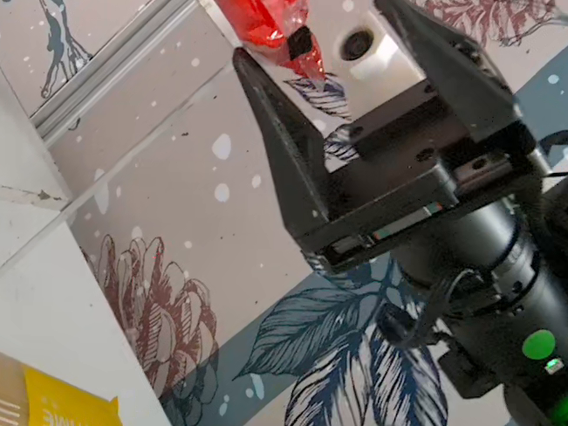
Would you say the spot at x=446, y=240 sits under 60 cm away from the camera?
Yep
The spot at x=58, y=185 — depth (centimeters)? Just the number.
42.0
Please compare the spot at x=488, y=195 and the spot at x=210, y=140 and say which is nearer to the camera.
spot at x=488, y=195
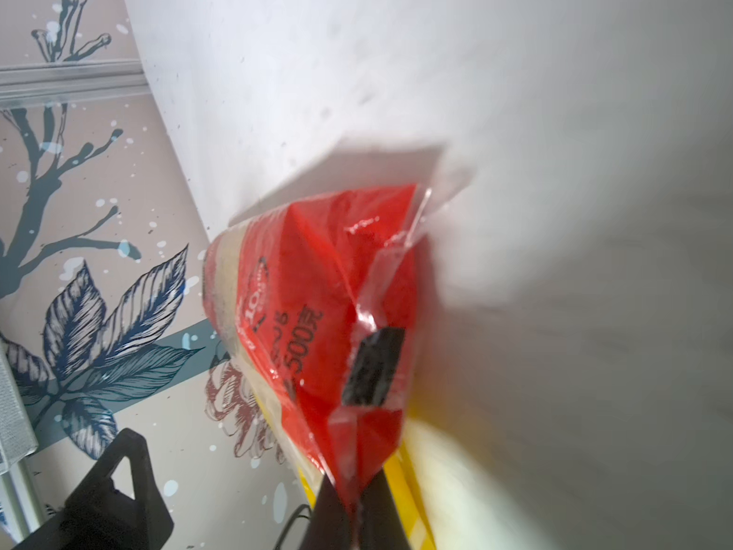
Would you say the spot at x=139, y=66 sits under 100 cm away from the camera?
Yep
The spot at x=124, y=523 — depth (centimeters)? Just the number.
19.4
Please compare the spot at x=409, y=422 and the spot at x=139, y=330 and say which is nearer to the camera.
spot at x=409, y=422
